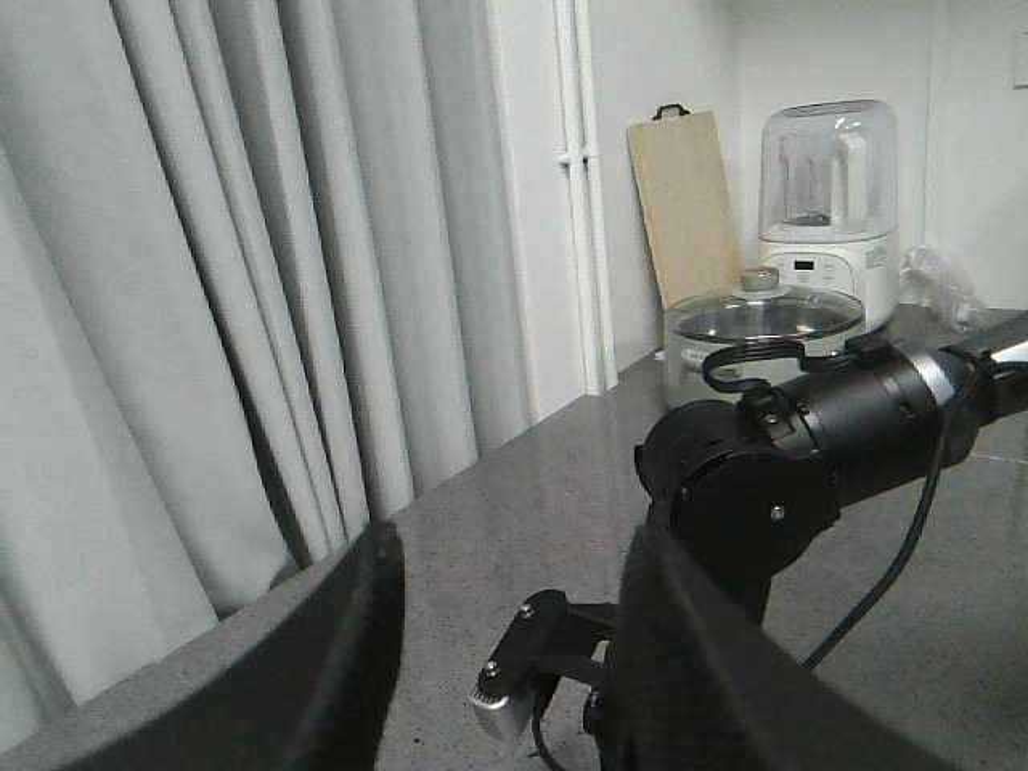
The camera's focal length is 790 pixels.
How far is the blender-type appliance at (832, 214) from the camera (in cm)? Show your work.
Actual size ≈ 21.1 cm
Opposite edges: (760, 214), (895, 214)
Size in the image = 895 − 760 = 135 px
Depth = focal length × actual size / size in the image = 790 × 21.1 / 135 = 123.5 cm
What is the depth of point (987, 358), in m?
0.328
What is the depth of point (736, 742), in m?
0.068
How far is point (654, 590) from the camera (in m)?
0.096
